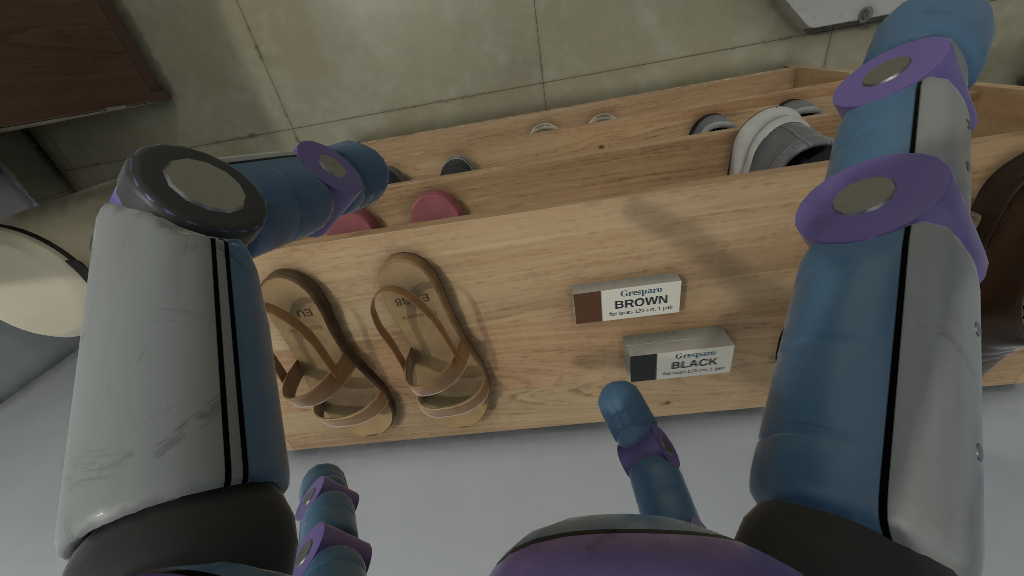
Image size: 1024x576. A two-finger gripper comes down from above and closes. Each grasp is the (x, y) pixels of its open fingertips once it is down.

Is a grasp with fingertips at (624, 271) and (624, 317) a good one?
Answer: Yes

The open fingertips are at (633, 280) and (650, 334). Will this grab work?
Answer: No

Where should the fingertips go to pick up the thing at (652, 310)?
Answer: [[621, 320], [629, 268]]

